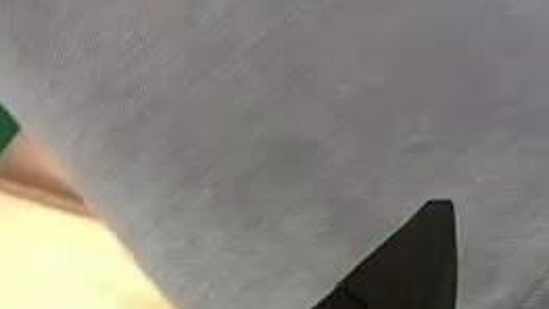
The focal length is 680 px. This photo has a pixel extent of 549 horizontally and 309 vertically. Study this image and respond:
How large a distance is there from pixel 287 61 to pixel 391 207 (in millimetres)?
52

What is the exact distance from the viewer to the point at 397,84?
0.193 m

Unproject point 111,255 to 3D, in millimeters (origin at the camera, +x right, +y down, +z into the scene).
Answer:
(-49, 32, 232)

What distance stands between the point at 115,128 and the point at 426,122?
9.3 cm

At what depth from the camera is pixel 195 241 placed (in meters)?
0.214

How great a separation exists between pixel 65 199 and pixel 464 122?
13.2 centimetres

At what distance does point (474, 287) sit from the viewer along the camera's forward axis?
0.604 ft

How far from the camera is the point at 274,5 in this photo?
0.646 ft

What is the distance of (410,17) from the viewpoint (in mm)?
186

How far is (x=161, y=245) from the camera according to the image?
217mm

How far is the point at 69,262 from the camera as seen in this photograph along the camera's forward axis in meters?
0.235

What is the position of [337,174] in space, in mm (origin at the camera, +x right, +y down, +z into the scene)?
(19, 6, 198)

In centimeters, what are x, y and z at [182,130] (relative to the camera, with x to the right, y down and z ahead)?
(-2.6, -0.7, 21.0)

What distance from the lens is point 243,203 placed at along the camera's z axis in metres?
0.208

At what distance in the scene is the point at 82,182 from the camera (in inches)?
8.69

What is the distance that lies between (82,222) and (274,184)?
0.067m
